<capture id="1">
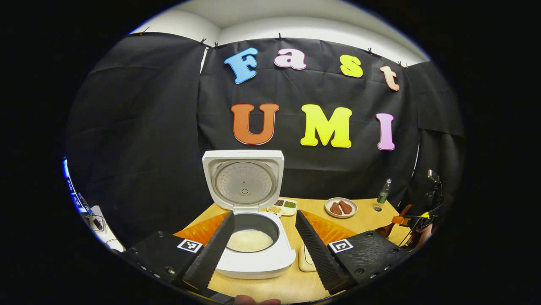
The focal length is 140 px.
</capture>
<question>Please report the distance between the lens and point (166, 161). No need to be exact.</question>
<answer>630 millimetres.</answer>
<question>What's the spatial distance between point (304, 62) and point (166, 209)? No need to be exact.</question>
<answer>1429 millimetres.</answer>
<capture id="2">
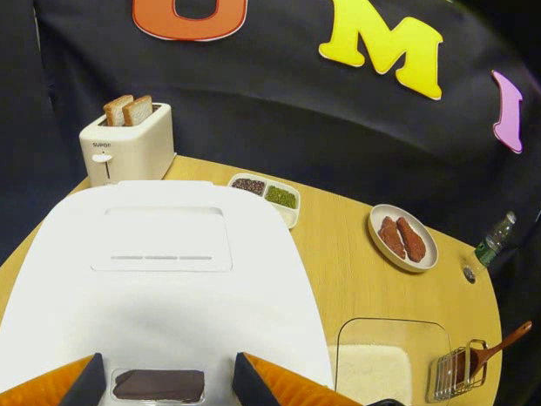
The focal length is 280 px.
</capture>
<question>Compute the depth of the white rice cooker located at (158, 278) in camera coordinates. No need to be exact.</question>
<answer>171 millimetres.</answer>
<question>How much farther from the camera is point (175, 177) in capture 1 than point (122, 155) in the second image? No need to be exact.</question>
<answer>295 millimetres.</answer>
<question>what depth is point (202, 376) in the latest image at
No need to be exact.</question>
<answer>126 millimetres.</answer>
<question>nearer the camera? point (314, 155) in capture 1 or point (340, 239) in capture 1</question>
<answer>Point (340, 239) in capture 1.</answer>
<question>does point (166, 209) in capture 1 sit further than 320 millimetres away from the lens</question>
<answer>Yes.</answer>
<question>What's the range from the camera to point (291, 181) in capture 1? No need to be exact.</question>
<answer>849 millimetres.</answer>
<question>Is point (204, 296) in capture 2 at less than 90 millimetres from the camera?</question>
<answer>No.</answer>
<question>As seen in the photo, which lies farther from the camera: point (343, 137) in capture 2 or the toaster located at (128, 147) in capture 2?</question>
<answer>Point (343, 137) in capture 2.</answer>
